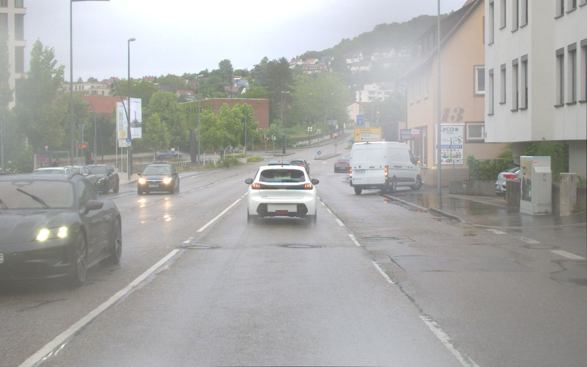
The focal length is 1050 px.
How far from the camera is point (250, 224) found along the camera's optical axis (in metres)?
24.4

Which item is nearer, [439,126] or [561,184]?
[561,184]

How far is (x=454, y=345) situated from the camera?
8.95 metres

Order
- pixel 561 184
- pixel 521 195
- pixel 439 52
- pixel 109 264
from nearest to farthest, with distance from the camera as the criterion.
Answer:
pixel 109 264
pixel 561 184
pixel 521 195
pixel 439 52

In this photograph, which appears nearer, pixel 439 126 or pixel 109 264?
pixel 109 264

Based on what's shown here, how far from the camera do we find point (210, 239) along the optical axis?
803 inches

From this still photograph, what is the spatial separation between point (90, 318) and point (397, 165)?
4047cm

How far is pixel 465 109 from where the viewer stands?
57281mm

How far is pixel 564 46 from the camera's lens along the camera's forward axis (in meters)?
33.9

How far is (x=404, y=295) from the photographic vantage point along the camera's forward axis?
40.2 ft

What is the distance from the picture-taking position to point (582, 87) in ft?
106

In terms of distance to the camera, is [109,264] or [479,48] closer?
[109,264]

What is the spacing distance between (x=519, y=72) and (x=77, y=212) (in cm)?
2755

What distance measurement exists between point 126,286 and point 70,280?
854 millimetres

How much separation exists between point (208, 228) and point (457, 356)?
15345 millimetres

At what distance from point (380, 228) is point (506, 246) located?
5648mm

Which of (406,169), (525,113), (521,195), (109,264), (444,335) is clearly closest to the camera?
(444,335)

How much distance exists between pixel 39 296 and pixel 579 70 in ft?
76.6

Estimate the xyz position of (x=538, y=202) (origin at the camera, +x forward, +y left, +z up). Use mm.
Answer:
(28072, -6616, -608)

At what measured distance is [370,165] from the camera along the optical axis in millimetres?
50201

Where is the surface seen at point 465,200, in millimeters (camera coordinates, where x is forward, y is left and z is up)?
(57278, -9492, -1108)

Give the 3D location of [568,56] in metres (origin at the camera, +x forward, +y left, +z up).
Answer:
(33.63, -8.88, 3.92)

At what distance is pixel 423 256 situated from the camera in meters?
16.9
